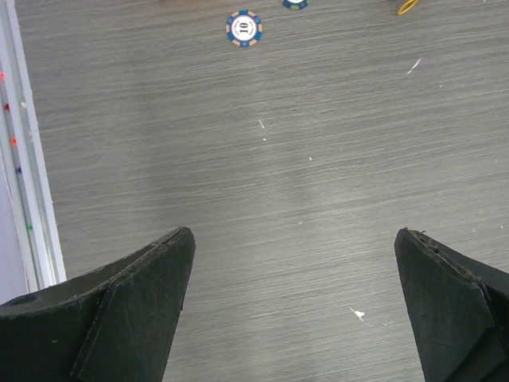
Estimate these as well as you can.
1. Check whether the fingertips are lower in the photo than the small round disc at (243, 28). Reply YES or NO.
YES.
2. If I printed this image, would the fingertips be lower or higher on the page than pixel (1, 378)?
Higher.
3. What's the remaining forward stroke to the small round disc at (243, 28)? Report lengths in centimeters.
30.4
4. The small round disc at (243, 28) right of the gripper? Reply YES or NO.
NO.
